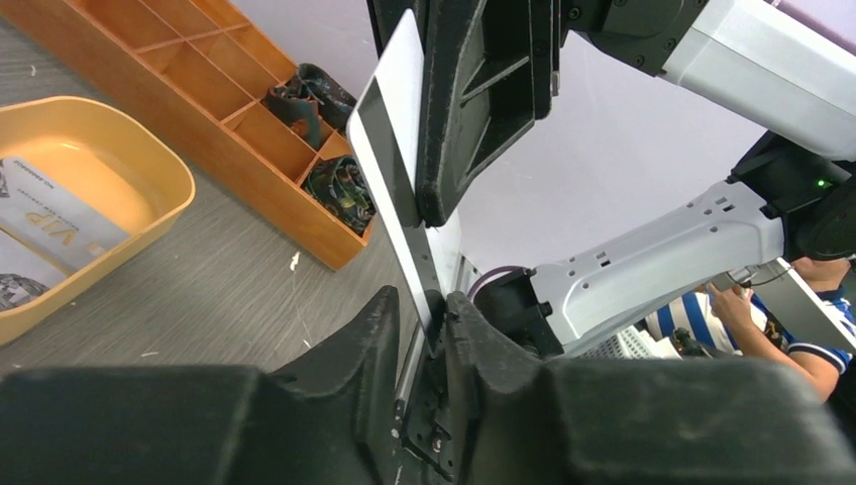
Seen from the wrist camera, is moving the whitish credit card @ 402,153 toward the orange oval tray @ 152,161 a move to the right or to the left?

Left

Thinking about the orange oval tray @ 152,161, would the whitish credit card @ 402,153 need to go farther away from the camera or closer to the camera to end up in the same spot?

Farther

